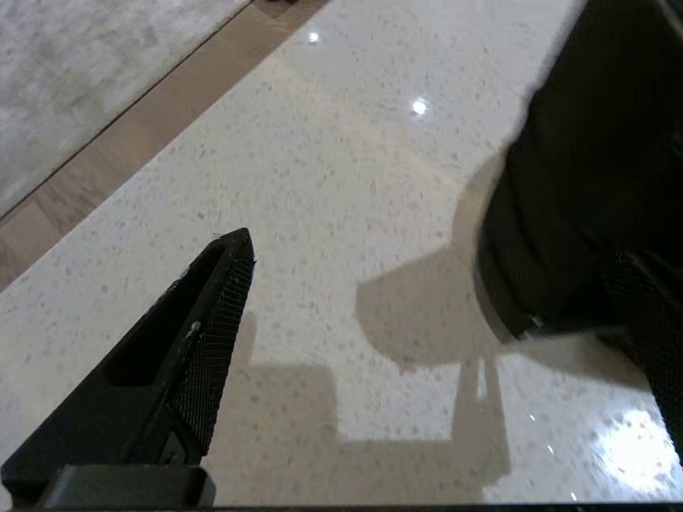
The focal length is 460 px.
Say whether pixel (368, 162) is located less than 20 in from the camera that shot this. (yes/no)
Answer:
Yes
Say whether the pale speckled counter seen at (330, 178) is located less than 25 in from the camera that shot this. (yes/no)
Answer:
Yes
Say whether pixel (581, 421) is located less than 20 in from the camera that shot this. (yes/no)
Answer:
Yes
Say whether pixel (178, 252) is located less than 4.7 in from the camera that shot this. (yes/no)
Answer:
No
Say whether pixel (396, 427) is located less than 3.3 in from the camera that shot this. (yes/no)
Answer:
No
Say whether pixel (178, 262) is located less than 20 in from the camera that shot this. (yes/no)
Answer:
Yes
